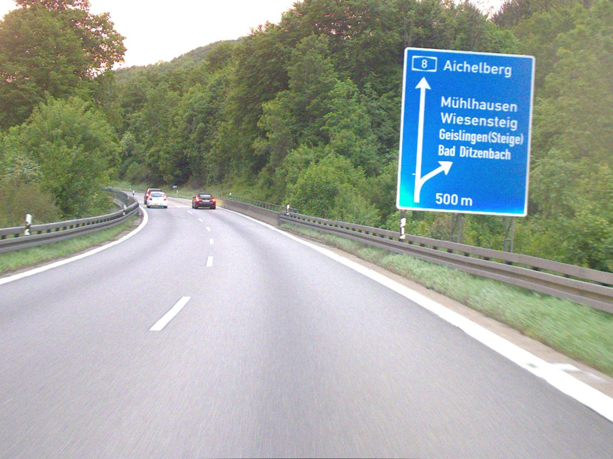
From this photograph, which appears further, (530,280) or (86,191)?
(86,191)

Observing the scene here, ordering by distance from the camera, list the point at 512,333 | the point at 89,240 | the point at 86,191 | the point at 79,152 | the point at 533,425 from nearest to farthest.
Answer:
the point at 533,425
the point at 512,333
the point at 89,240
the point at 79,152
the point at 86,191

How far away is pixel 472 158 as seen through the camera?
147ft

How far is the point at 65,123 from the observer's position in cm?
6875

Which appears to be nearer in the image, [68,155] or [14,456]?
[14,456]

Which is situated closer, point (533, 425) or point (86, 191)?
point (533, 425)

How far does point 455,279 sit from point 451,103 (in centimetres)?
2087

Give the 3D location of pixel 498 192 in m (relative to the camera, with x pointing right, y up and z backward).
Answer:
(6.59, 1.26, -44.99)

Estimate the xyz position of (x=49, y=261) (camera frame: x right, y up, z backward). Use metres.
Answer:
(-6.68, -0.83, -34.18)

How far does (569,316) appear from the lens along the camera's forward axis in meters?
15.9

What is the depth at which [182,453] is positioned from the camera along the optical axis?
830 centimetres

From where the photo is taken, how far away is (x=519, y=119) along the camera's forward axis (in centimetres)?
4505

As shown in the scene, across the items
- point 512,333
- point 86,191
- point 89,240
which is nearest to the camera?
point 512,333

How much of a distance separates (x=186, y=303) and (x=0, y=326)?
14.8 feet

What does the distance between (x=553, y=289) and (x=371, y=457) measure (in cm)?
1180

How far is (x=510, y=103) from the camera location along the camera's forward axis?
1774 inches

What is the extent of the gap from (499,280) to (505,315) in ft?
16.0

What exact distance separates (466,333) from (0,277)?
46.0 ft

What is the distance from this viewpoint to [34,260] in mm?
32417

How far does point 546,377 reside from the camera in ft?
40.2

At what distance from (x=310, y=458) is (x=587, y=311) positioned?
8.63m

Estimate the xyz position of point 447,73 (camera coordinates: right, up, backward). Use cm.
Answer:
(483, 532, -4491)

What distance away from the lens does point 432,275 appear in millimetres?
27972
